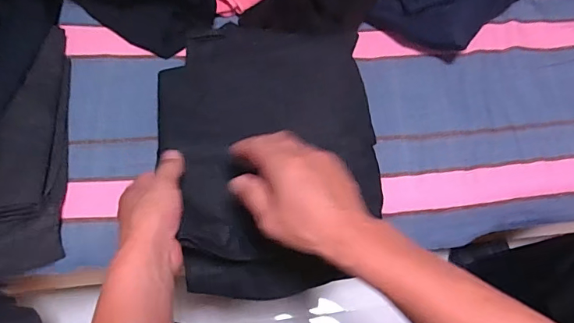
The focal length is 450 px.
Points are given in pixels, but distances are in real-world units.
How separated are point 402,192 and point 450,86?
0.585 ft

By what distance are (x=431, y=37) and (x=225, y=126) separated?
1.057ft

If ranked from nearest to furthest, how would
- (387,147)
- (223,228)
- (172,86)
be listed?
(223,228), (172,86), (387,147)

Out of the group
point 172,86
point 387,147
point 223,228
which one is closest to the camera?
point 223,228

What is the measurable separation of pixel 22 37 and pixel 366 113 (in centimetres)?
46.3

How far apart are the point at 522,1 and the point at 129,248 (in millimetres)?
686

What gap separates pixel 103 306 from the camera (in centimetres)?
34.5

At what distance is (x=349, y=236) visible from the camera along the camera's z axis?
0.369 m

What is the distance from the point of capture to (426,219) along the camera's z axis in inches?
23.09

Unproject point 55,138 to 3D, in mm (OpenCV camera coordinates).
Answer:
(-293, -29, 566)

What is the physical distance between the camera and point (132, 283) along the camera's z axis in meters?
0.361

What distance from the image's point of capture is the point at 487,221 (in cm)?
61.5

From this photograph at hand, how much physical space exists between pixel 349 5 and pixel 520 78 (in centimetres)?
27.3

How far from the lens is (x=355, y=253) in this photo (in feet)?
1.197

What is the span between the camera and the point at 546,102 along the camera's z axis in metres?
0.639

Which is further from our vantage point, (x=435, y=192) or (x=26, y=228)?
(x=435, y=192)

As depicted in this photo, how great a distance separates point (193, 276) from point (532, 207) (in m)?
0.461

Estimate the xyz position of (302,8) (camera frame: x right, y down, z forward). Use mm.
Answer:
(22, -222, 646)

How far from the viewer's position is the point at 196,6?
617 mm

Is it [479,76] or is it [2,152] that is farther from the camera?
[479,76]

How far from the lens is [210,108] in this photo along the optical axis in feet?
1.695

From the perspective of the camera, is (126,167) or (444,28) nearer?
(126,167)

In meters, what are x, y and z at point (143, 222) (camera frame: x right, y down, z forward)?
(-0.128, 0.054, 0.397)
